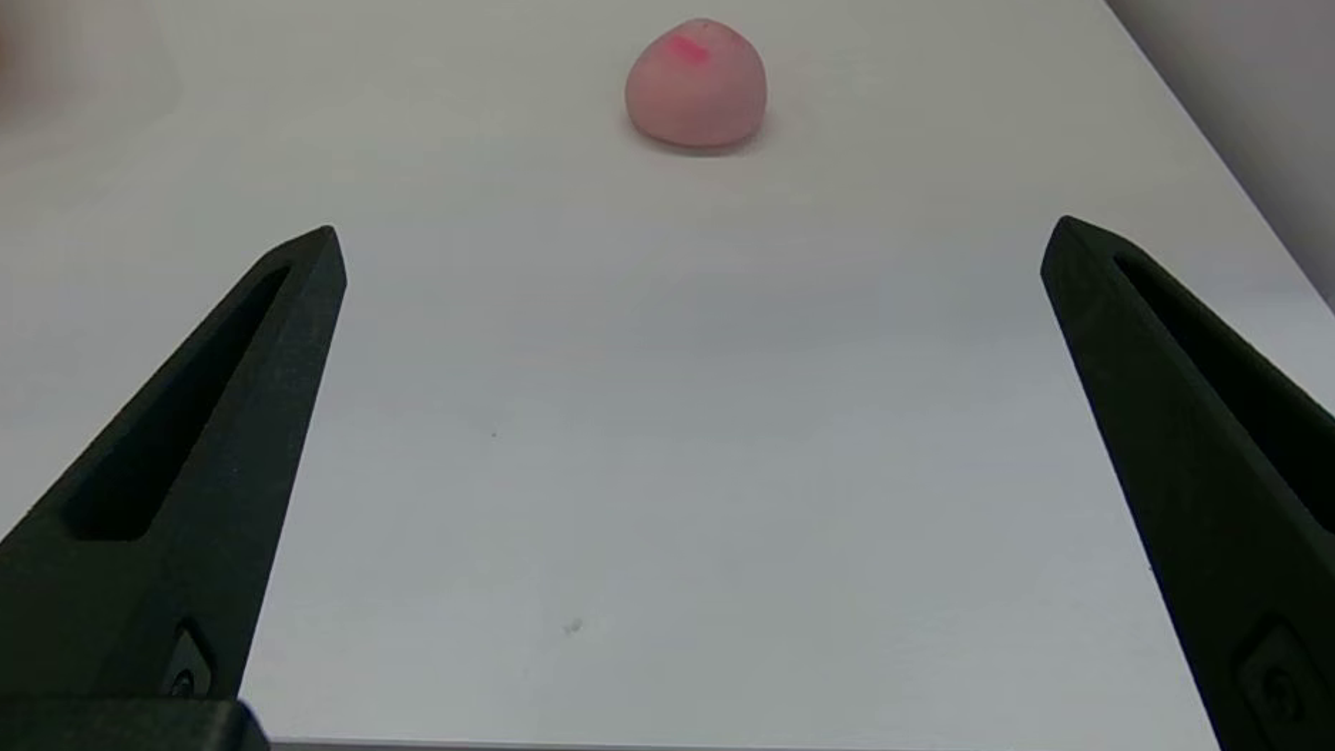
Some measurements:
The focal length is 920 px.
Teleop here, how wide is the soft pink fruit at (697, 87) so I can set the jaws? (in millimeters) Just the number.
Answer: 61
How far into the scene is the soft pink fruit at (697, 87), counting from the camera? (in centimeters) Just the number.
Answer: 39.8
